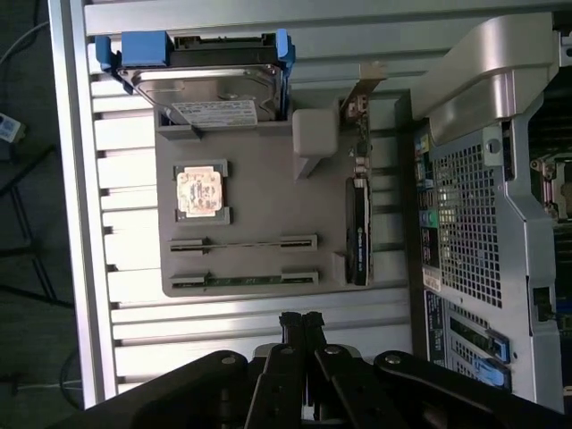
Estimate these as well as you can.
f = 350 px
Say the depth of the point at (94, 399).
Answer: about 36.9 cm
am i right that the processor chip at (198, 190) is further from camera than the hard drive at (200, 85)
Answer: yep
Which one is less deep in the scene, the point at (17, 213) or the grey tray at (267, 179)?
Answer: the grey tray at (267, 179)
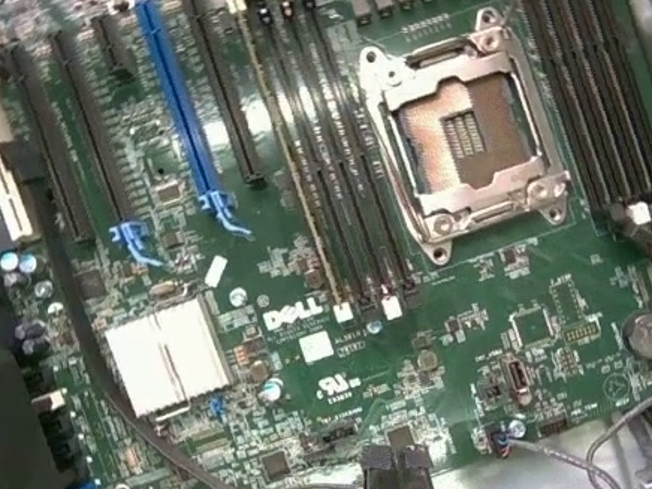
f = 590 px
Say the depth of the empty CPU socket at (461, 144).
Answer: about 26.6 cm
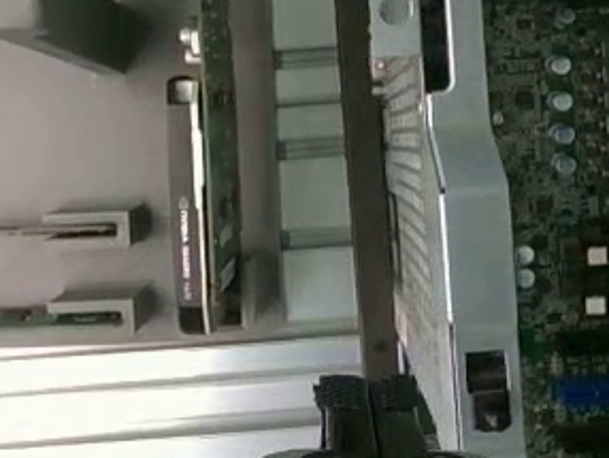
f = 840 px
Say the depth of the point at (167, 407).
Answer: about 38.1 cm
